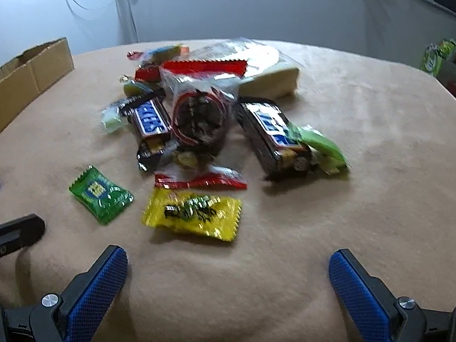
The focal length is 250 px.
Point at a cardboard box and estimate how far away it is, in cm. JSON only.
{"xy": [43, 66], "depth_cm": 27.2}
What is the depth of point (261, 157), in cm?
15.6
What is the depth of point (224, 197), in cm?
14.2
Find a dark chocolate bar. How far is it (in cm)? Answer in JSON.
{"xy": [283, 157], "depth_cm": 13.6}
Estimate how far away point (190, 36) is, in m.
0.742
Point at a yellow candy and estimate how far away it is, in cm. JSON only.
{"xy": [212, 216], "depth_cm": 12.6}
